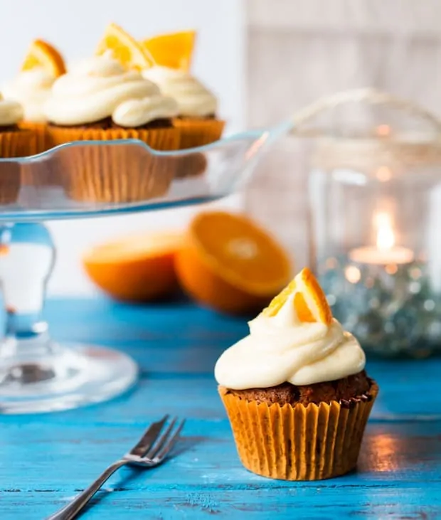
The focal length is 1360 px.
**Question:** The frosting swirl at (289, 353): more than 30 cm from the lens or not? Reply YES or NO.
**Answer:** YES.

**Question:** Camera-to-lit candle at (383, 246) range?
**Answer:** 84.1 cm.

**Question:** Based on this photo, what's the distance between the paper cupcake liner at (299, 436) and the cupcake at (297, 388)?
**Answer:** 2.1 cm.

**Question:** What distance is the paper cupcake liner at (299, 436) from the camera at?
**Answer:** 59.4 cm.

